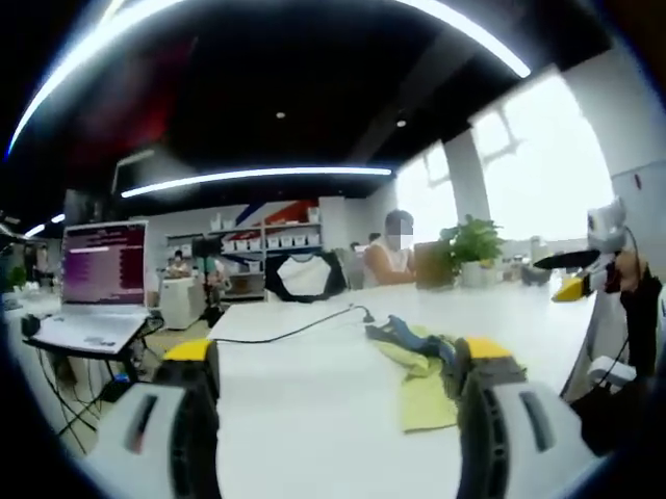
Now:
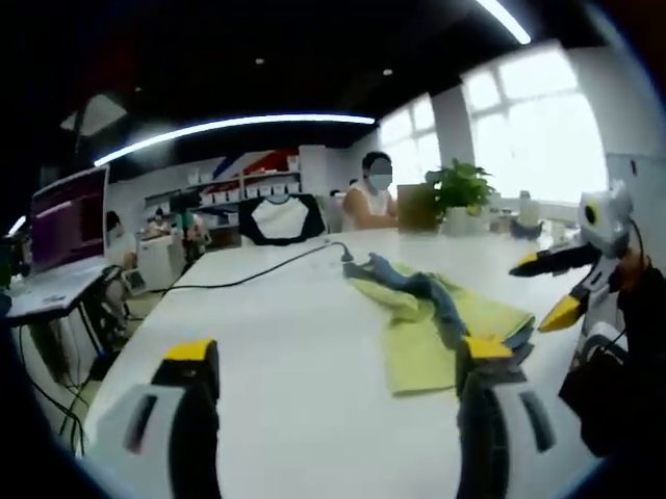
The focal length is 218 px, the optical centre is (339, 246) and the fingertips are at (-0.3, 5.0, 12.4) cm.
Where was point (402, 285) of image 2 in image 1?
[415, 347]
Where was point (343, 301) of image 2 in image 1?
[364, 361]
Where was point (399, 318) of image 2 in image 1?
[411, 375]
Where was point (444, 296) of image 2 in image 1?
[451, 356]
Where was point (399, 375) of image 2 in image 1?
[408, 417]
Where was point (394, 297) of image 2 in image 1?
[408, 358]
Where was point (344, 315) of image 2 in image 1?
[367, 373]
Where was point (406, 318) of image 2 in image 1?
[417, 375]
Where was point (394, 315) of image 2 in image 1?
[408, 373]
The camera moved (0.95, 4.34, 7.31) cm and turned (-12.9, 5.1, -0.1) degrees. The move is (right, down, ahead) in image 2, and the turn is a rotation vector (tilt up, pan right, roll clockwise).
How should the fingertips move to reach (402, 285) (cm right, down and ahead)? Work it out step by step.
Same point in image 1: (415, 347)
Lens distortion: too large to triangulate
Depth by eye ≈ 36.4 cm
Right of the camera ≈ 11.0 cm
Down from the camera ≈ 6.8 cm
Offset = (right, down, depth) − fingertips = (11.0, 6.8, 36.4) − (-0.3, 5.0, 12.4) = (11.3, 1.8, 24.0) cm
Would closing now pinch that exact spot? no
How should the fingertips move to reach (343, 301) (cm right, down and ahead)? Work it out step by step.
Same point in image 1: (364, 361)
Lens distortion: small
Corrected for the turn = (364, 361) rotated by (12.9, -5.1, 0.1) degrees = (343, 304)
Parallax in y = 304 − 301 = 3 px, too small to triangulate
Depth by eye ≈ 37.9 cm
Right of the camera ≈ 0.9 cm
Down from the camera ≈ 9.9 cm
Offset = (right, down, depth) − fingertips = (0.9, 9.9, 37.9) − (-0.3, 5.0, 12.4) = (1.2, 4.9, 25.5) cm
Would closing now pinch that exact spot? no
